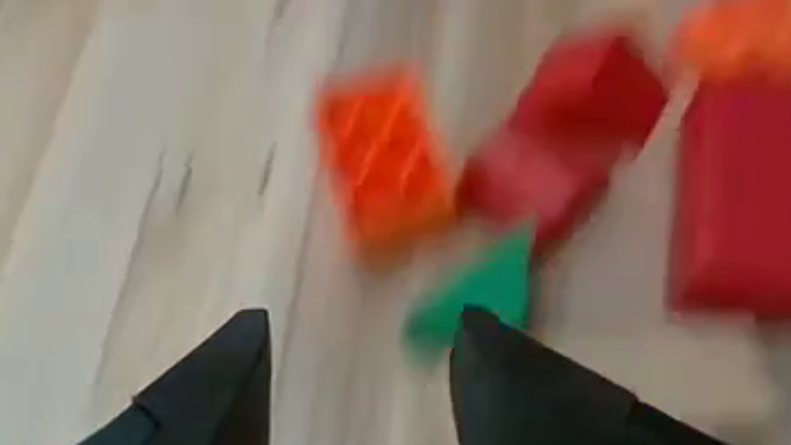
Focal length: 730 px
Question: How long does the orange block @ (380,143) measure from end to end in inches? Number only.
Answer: 2.1

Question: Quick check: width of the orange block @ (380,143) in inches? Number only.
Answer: 1.2

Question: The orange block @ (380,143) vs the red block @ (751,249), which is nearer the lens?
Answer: red block

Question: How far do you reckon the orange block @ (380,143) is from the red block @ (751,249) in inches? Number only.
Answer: 3.8

